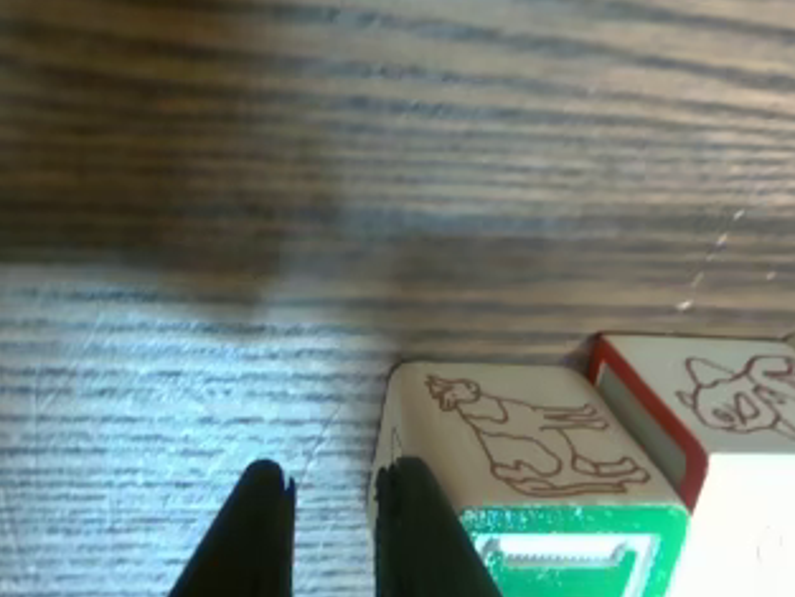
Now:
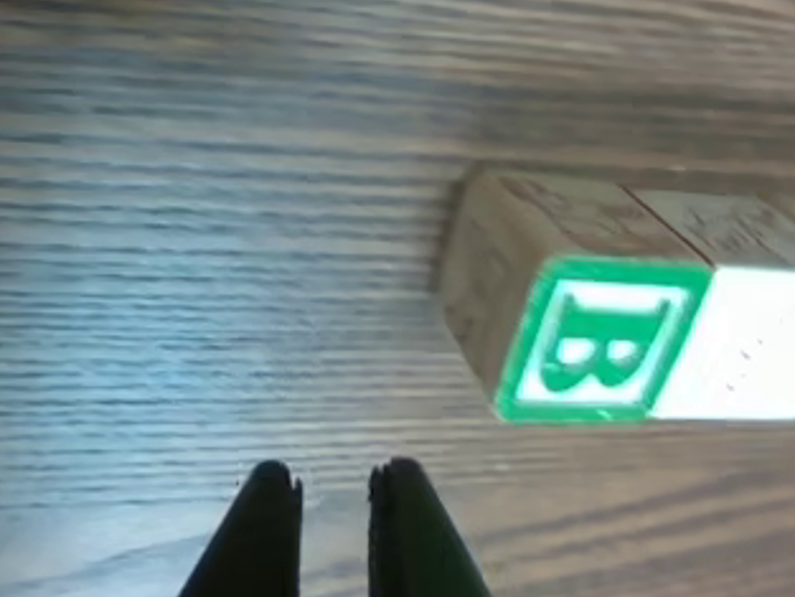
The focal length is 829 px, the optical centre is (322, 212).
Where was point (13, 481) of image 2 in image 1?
out of view
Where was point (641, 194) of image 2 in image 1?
[628, 346]
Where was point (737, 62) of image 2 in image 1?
[745, 174]
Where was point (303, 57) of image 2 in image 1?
[186, 186]
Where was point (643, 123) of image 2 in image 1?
[630, 251]
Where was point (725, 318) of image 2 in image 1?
[737, 516]
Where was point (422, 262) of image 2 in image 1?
[362, 425]
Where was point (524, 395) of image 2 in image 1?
out of view
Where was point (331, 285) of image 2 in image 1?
[249, 454]
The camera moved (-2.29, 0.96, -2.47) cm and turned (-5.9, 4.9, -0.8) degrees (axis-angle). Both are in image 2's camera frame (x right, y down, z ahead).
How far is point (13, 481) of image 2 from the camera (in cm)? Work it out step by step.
Same point in image 1: out of view, so can't triangulate
Depth ≈ 15.2 cm
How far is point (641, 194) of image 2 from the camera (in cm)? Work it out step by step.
Same point in image 1: (628, 346)
Lens distortion: small
Corrected for the turn = (628, 346) rotated by (5.9, -4.9, 0.8) degrees = (546, 261)
Parallax in x = 546 − 641 = -95 px
Pixels from centre = 546 − 322 = 224 px
Depth = (focal length × move right − pixels from centre × move ahead) ÷ parallax = (829 × (-2.29) − 224 × (-2.47)) ÷ (-95) = (-1898.41 − (-553.28)) ÷ (-95) = -1345.13 ÷ (-95) = 14.2 cm
